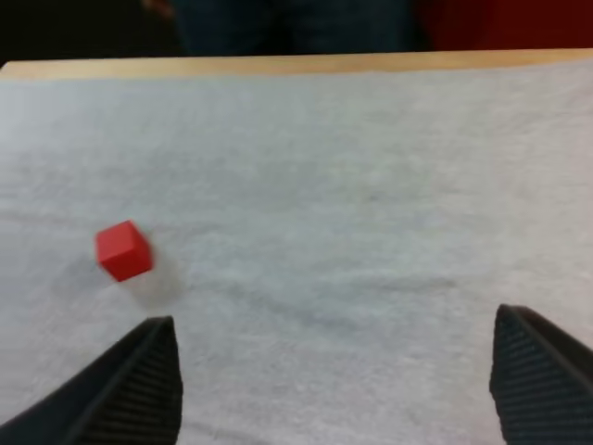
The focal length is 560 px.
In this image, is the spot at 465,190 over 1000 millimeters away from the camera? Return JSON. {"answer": false}
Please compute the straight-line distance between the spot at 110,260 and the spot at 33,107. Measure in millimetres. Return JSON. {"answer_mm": 339}
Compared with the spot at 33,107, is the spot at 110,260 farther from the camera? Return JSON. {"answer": false}
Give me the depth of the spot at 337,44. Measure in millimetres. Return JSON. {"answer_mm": 757}
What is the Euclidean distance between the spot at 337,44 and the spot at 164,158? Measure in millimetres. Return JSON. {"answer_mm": 283}
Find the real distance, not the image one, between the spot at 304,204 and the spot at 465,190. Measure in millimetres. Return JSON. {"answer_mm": 159}
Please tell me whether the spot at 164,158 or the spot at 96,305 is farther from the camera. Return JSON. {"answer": "spot at 164,158"}
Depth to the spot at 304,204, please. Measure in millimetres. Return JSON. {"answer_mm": 578}
